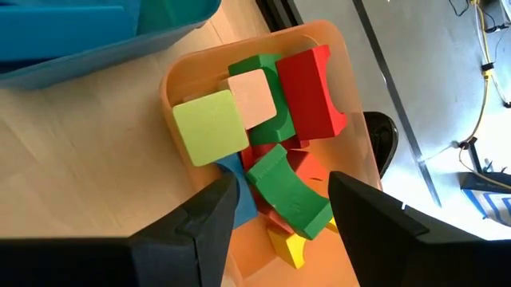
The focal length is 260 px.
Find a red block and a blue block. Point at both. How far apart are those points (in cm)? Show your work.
Red block: at (320, 122), depth ~ 17.8 cm
Blue block: at (229, 163), depth ~ 17.7 cm
Difference in the image plane ~ 6.8 cm
Depth difference = 17.8 - 17.7 = 0.1 cm
Total distance = sqrt(difference in the image plane**2 + depth difference**2) = sqrt(6.8**2 + 0.1**2) = 6.8 cm
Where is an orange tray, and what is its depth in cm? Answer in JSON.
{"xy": [258, 269], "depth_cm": 21.9}
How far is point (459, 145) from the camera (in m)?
1.999
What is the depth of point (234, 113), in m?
0.125
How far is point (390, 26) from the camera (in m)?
1.592
